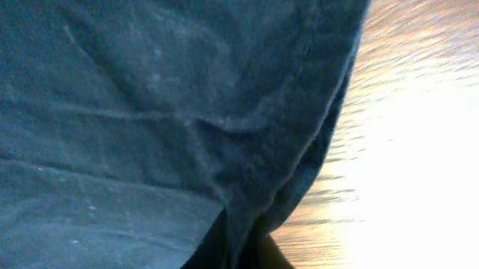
Prompt: Please say distance from gripper finger tip until the black garment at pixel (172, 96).
(1) 5.7 cm
(2) 10.7 cm
(3) 38.6 cm
(4) 20.4 cm
Response: 1

